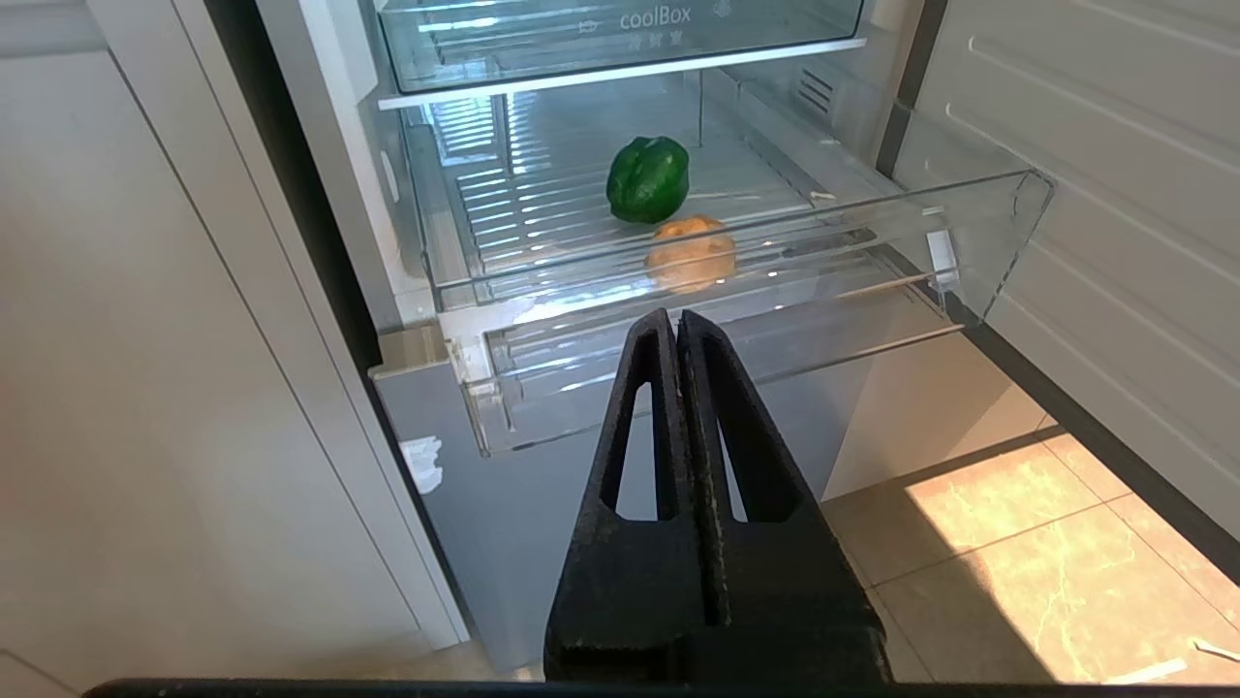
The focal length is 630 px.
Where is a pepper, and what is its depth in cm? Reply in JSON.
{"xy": [647, 177], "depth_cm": 60.6}
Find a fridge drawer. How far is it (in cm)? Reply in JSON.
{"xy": [471, 49], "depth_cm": 51.7}
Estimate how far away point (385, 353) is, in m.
0.600
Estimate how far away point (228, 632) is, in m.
0.905
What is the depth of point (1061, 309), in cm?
47.4
